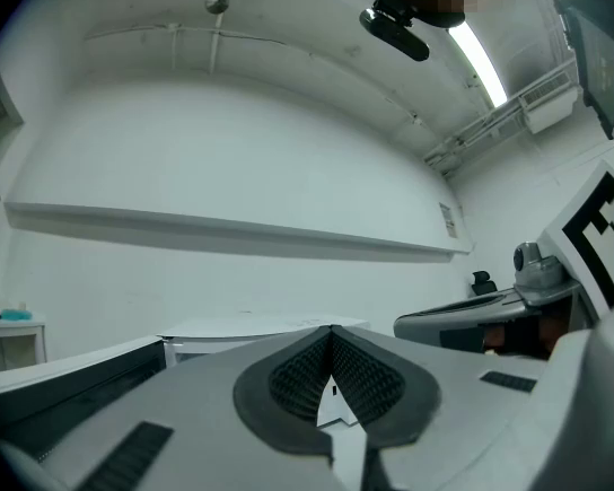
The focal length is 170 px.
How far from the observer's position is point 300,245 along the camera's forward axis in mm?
1167

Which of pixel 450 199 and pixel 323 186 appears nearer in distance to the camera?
pixel 323 186

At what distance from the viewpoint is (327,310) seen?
110.5cm

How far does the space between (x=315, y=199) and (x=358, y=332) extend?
3.650ft

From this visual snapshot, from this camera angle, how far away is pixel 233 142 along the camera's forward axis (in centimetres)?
101.8

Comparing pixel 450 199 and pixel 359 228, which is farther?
pixel 450 199

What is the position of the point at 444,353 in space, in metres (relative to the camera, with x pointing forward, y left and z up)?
(0.051, -0.056, -0.046)

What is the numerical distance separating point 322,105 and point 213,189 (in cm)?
150.2

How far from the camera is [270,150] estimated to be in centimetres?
111.2

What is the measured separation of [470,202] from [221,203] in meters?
3.471

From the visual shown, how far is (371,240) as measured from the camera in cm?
131.3

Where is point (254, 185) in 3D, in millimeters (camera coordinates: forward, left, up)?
(999, 324, 364)

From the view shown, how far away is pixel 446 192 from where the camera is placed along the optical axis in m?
2.222

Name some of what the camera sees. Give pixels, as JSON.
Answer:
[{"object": "microwave", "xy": [250, 330]}]

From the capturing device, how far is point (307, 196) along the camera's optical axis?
112.1 cm

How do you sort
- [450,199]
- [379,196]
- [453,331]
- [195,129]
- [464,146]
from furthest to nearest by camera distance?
[450,199] > [464,146] > [379,196] > [195,129] > [453,331]

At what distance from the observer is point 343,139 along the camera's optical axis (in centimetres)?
146.6

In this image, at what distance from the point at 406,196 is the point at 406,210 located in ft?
0.640
